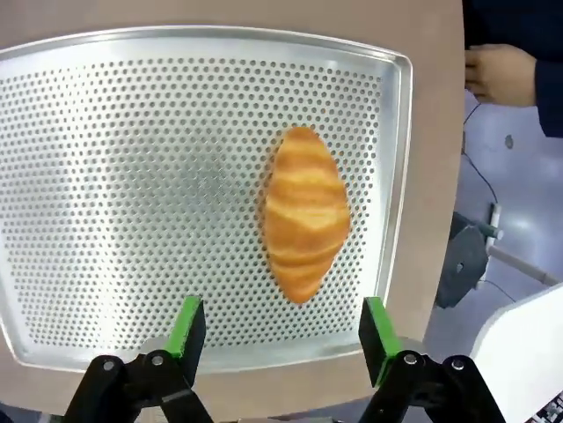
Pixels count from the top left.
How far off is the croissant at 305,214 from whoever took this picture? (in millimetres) 226
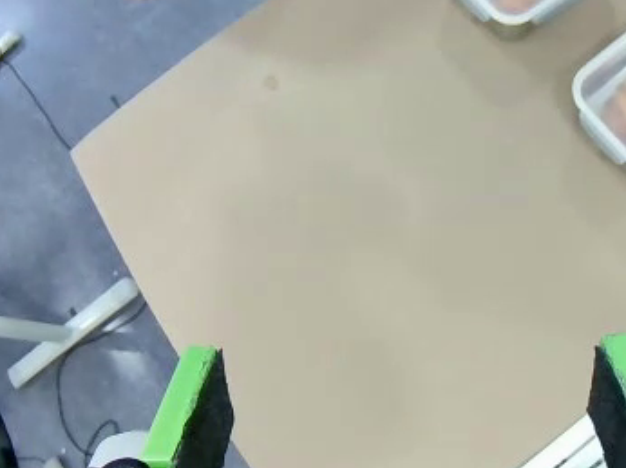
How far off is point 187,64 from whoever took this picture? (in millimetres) 782
